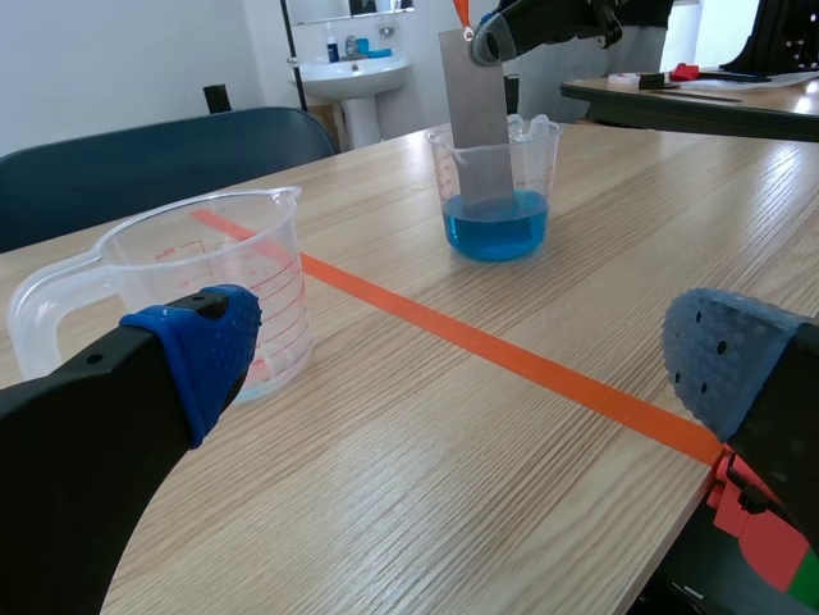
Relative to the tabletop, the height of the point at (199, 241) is 6.7 centimetres.
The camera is 15.9 centimetres above the tabletop.
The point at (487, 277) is 0.0 centimetres above the tabletop.
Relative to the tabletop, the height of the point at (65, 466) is 11.5 centimetres.
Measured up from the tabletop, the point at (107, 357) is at 12.1 centimetres.
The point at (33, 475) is 11.8 centimetres above the tabletop.
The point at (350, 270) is 0.0 centimetres above the tabletop.
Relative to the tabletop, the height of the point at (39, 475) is 11.7 centimetres.
